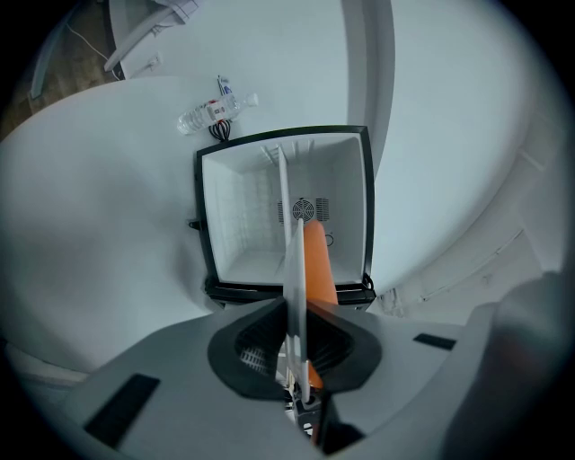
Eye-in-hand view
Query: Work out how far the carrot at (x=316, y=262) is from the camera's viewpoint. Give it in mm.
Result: 135
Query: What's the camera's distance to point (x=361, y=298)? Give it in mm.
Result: 287
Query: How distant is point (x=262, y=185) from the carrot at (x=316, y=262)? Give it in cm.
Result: 45
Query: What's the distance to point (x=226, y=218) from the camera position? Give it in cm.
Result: 43
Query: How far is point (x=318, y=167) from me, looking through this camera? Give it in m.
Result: 0.48
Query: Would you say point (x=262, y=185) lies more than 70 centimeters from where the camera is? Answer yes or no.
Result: No.
